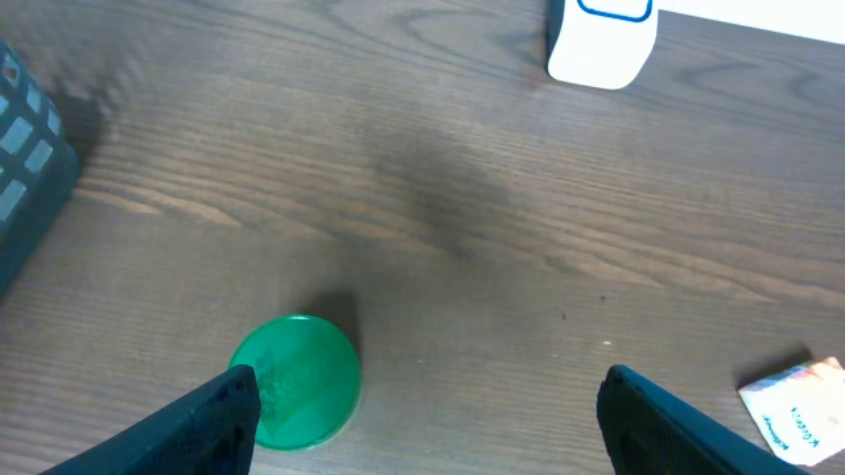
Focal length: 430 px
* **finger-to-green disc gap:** 13.3cm
